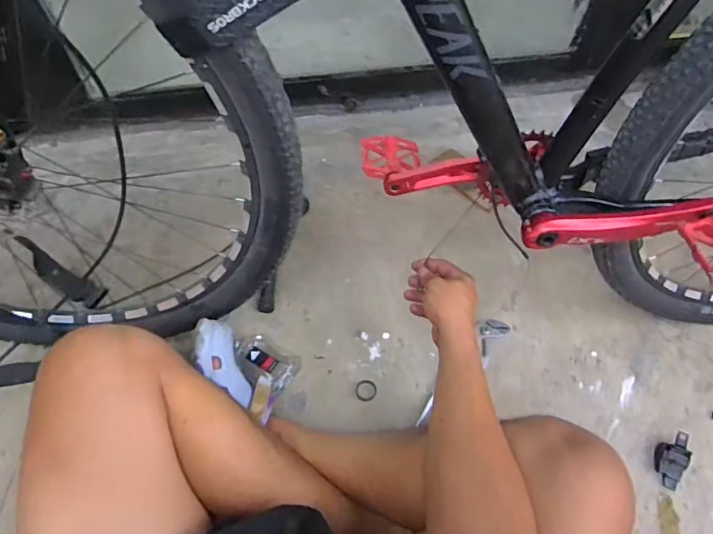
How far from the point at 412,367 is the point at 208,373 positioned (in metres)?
0.325

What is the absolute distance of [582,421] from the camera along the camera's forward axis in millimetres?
781

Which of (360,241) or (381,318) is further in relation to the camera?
(360,241)

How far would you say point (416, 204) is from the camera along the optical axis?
39.85 inches

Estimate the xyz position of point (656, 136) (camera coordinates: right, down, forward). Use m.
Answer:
(0.333, -0.144, 0.541)

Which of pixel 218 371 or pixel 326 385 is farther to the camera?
pixel 326 385

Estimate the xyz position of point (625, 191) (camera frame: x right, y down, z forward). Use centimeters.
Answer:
(33.1, -9.2, 60.1)

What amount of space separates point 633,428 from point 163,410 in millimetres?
698

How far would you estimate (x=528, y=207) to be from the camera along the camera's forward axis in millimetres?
609

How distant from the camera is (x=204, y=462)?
22.87 inches

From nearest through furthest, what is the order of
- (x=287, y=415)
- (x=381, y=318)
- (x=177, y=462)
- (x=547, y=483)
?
(x=547, y=483) < (x=177, y=462) < (x=287, y=415) < (x=381, y=318)

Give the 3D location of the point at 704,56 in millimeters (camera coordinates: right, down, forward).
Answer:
(344, -207, 481)

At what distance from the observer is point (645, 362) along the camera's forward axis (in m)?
0.839

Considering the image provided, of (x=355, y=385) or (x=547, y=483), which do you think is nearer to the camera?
(x=547, y=483)

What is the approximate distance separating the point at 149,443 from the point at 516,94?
1116 millimetres

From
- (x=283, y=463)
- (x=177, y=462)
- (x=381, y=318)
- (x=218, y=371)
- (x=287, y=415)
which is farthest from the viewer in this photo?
(x=381, y=318)

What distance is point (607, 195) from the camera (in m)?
0.612

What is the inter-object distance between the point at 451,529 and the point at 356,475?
7.76 inches

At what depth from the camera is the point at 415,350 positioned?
847 millimetres

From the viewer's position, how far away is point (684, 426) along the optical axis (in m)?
0.785

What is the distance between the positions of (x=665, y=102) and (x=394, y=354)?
1.737 feet

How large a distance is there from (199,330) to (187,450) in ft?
0.657

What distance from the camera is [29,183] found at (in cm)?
54.6
